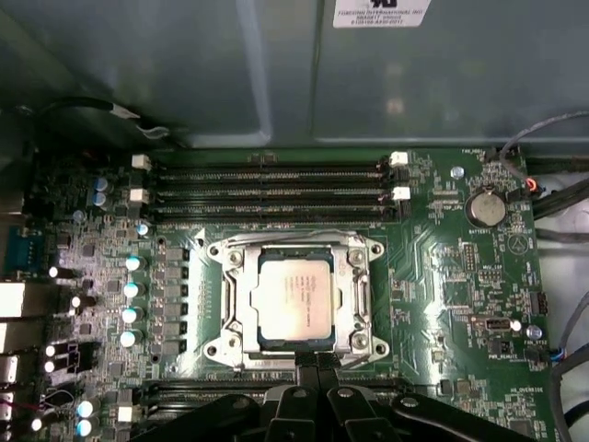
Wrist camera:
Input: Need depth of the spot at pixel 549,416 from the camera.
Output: 197 mm
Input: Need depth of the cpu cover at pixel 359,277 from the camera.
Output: 205 mm
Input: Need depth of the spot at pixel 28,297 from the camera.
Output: 184 mm
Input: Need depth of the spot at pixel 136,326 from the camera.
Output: 205 mm
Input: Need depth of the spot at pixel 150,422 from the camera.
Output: 191 mm
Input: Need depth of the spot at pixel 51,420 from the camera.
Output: 194 mm
